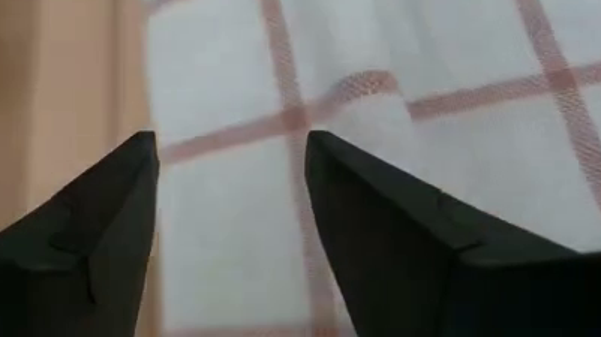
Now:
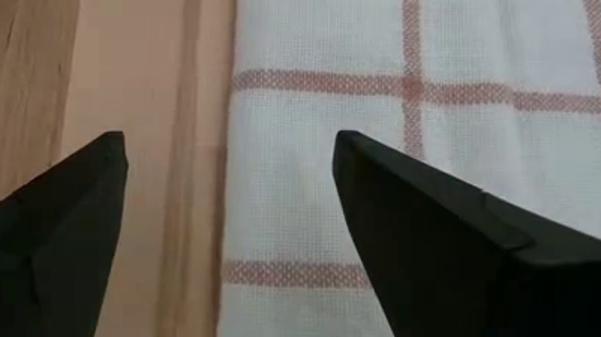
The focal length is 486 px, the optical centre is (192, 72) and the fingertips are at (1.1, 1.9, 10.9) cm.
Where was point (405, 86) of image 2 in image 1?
[286, 119]
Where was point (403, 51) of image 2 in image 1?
[277, 84]
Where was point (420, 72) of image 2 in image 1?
[299, 98]
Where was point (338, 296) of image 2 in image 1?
out of view
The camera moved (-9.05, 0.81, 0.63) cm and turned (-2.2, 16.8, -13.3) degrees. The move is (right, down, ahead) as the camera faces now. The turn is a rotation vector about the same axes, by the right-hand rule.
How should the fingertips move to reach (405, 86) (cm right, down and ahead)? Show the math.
Match in image 1: (286, 119)
Lens distortion: small
With the camera's turn undone = (286, 119) rotated by (2.2, -16.8, 13.3) degrees = (132, 104)
Shift in x = 132 − 405 = -273 px
Pixels from centre = 132 − 192 = -60 px
Depth = (focal length × move right − pixels from centre × move ahead) / shift = (486 × (-9.05) − (-60) × 0.63) / (-273) = (-4398.3 − (-37.8)) / (-273) = -4360.5 / (-273) = 16.0 cm
Right of the camera = (x − centre x) × depth / focal length = (405 − 192) × 16.0 / 486 = 7.0 cm
Down from the camera = (y − centre y) × depth / focal length = (86 − 72) × 16.0 / 486 = 0.5 cm
From the fingertips = (right, down, depth) − fingertips = (7.0, 0.5, 16.0) − (1.1, 1.9, 10.9) = (5.9, -1.4, 5.1) cm
Between the fingers? no
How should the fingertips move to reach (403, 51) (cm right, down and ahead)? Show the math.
Match in image 1: (277, 84)
Lens distortion: small
With the camera's turn undone = (277, 84) rotated by (2.2, -16.8, 13.3) degrees = (132, 68)
Shift in x = 132 − 403 = -271 px
Pixels from centre = 132 − 192 = -60 px
Depth = (focal length × move right − pixels from centre × move ahead) / shift = (486 × (-9.05) − (-60) × 0.63) / (-271) = (-4398.3 − (-37.8)) / (-271) = -4360.5 / (-271) = 16.1 cm
Right of the camera = (x − centre x) × depth / focal length = (403 − 192) × 16.1 / 486 = 7.0 cm
Down from the camera = (y − centre y) × depth / focal length = (51 − 72) × 16.1 / 486 = -0.7 cm
From the fingertips = (right, down, depth) − fingertips = (7.0, -0.7, 16.1) − (1.1, 1.9, 10.9) = (5.9, -2.6, 5.2) cm
Between the fingers? no
